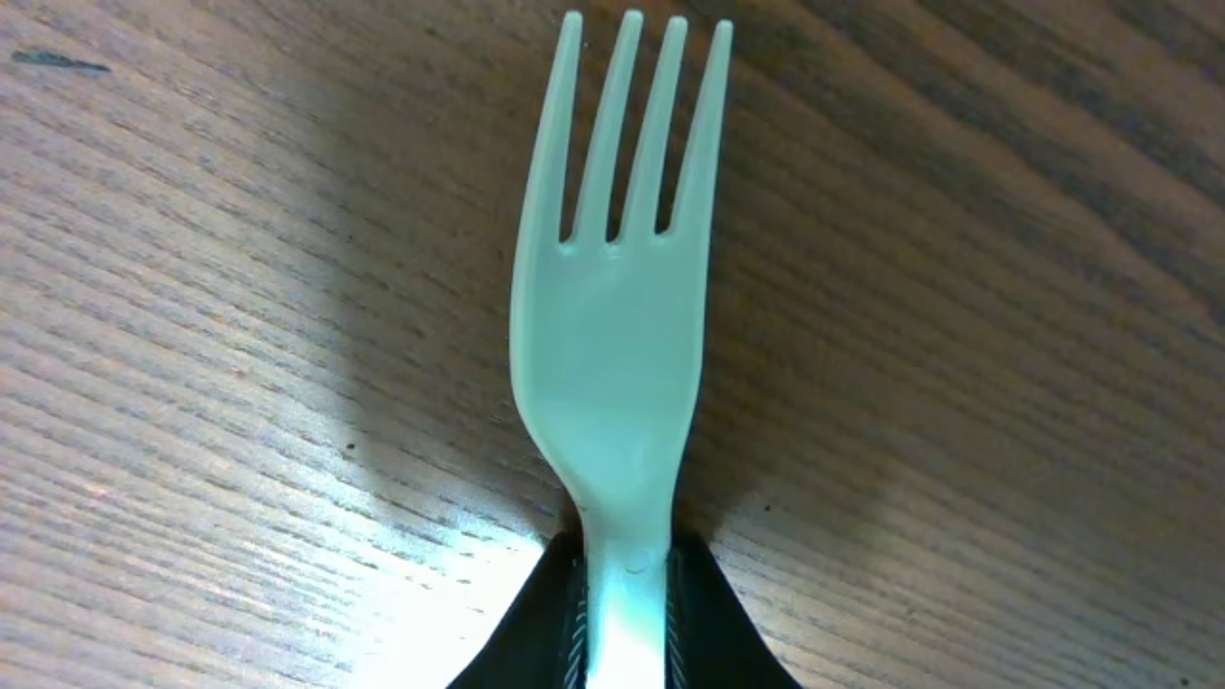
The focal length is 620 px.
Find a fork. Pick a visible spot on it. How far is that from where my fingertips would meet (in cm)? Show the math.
Where the fingertips would meet: pixel (611, 566), depth ≈ 9.5 cm
Fork: pixel (605, 295), depth ≈ 8.1 cm
Ahead = object depth - fingertip depth = 8.1 - 9.5 = -1.4 cm
Right of the fingertips ≈ -0.1 cm
Down from the fingertips ≈ -4.0 cm
Straight-line distance = √(ahead² + right² + down²) = √((-1.4)² + (-0.1)² + (-4.0)²) = 4.2 cm
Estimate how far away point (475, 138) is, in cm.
7.7
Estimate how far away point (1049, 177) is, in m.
0.080
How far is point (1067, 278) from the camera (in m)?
0.085
